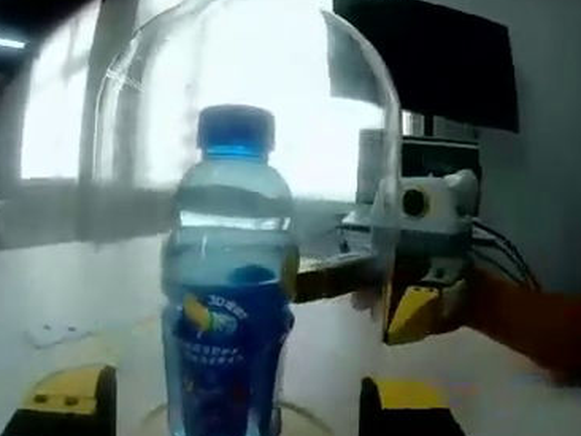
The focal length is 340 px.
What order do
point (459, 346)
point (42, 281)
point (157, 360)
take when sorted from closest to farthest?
point (157, 360) < point (459, 346) < point (42, 281)

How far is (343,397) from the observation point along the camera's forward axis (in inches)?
11.47

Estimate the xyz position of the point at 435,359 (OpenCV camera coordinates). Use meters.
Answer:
(0.192, 0.175, 0.374)

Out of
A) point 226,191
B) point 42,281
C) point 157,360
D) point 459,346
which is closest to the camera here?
point 226,191

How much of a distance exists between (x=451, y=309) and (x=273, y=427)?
0.142 m

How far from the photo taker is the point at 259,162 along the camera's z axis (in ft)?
0.502

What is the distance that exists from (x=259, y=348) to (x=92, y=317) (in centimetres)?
38.1

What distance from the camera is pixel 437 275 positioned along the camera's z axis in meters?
0.232

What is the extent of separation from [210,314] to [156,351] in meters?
0.266

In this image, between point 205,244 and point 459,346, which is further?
point 459,346

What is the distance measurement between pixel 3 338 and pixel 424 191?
0.497 metres

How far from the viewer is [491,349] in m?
0.389

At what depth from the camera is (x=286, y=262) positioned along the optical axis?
0.153m

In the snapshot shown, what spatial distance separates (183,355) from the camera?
143mm

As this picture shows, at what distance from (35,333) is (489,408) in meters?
0.534

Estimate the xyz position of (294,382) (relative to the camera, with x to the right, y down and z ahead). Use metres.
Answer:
(0.008, 0.168, 0.316)

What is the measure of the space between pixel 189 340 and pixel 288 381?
8.43 inches

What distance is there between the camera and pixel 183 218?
0.472 feet

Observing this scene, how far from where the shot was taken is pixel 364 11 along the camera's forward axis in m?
0.859

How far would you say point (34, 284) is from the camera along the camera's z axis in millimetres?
492

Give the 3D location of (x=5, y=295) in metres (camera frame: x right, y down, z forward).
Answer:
(-0.480, 0.131, 0.408)

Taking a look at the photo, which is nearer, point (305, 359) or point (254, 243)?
point (254, 243)

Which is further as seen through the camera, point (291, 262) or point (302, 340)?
point (302, 340)
